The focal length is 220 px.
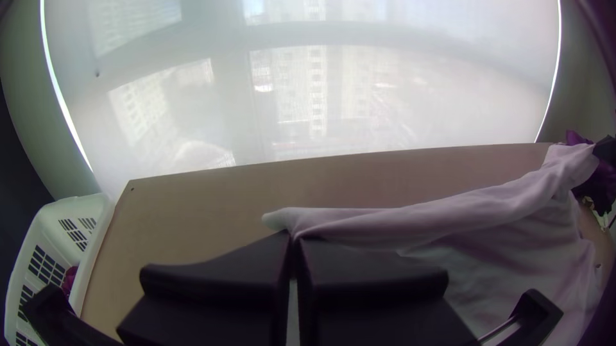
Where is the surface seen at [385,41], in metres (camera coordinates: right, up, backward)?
(0.202, 0.293, -0.382)

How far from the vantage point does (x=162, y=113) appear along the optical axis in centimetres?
44.6

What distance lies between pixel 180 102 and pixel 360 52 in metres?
0.410

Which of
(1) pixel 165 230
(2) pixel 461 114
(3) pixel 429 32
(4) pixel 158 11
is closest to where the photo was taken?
(1) pixel 165 230

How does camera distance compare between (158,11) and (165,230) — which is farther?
(158,11)

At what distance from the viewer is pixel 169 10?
298mm

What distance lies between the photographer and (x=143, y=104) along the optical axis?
16.69 inches

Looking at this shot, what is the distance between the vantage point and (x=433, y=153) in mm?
314

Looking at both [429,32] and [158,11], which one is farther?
[429,32]

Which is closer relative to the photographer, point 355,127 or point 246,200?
point 246,200

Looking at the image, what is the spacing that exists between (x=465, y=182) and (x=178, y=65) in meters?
0.574

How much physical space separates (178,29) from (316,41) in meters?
0.287

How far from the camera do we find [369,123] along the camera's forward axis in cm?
50.9

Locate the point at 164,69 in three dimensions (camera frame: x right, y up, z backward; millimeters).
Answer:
(-278, 235, -381)

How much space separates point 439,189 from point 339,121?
0.303m

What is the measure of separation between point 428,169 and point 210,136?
0.462 m

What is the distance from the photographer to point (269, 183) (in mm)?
288

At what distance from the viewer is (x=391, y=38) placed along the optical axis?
375 mm

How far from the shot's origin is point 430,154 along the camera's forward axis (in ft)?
1.026

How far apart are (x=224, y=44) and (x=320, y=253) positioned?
44.3cm

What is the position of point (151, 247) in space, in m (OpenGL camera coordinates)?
(-0.170, -0.085, -0.217)

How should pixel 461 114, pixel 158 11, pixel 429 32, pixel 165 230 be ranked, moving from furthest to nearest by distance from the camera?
pixel 461 114 → pixel 429 32 → pixel 158 11 → pixel 165 230

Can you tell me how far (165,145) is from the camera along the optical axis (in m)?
0.498
